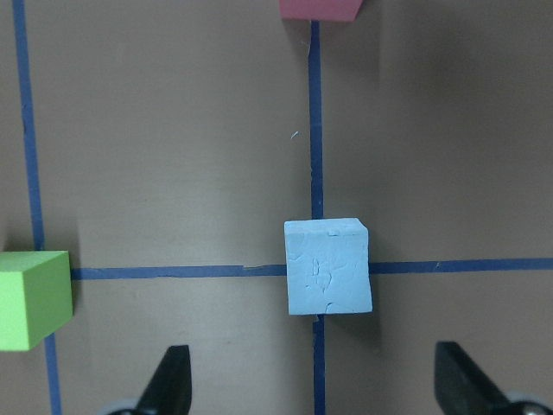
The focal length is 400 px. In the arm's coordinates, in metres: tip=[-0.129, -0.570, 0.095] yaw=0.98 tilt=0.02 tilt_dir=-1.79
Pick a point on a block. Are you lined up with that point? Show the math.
Block: pixel (327, 250)
Going straight down, the gripper lands at: (300, 273)
Error right in the picture ≈ 0.019 m
Error up in the picture ≈ 0.015 m
Picture right, in the arm's axes = (cos(yaw), sin(yaw)) = (cos(0.98), sin(0.98)) = (0.557, 0.830)
Picture up, in the arm's axes = (-sin(yaw), cos(yaw)) = (-0.830, 0.557)
Move = error right · picture right + error up · picture up = 0.019 · (0.557, 0.830) + 0.015 · (-0.830, 0.557) = (-0.002, 0.024) m
New position = tip + move = (-0.129, -0.570) + (-0.002, 0.024) = (-0.131, -0.546) m
Distance to move = √((-0.002)² + 0.024²) = 0.024 m
Lined up (within 0.02 m)? 0.024 ≥ 0.02, so no
